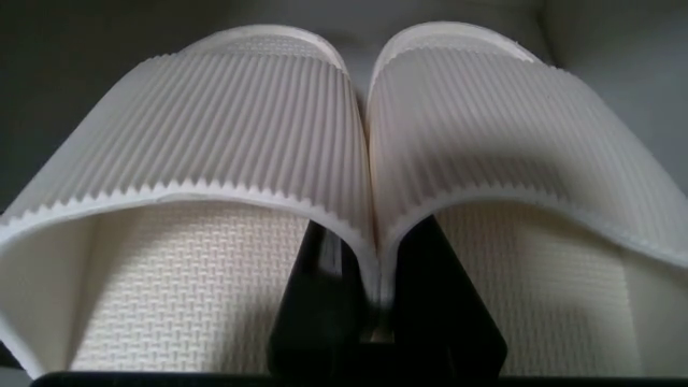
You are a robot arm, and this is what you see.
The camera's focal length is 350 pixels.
distance camera to the surface at (362, 31) = 248 millimeters
straight-line distance the surface at (362, 31) to the surface at (362, 48) = 15 millimeters
estimated 3D distance, the surface at (301, 20) to the surface at (224, 22) = 57 millimeters
the surface at (362, 48) range from camera = 244 millimeters
depth at the surface at (224, 22) = 257 millimeters
depth of the surface at (301, 20) = 258 millimeters
